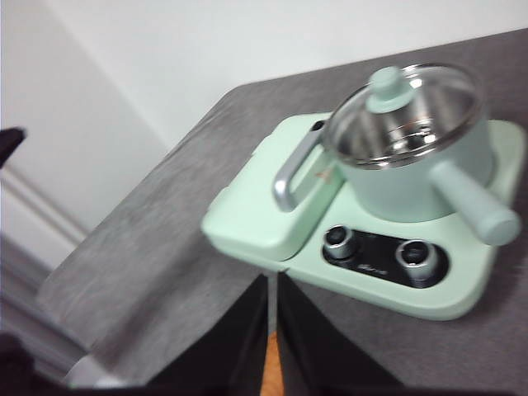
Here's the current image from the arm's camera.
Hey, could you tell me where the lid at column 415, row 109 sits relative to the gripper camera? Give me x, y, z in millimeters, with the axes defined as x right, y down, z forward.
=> (140, -85, 360)
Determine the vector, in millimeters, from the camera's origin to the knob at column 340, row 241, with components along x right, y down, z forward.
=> (73, 47, 389)
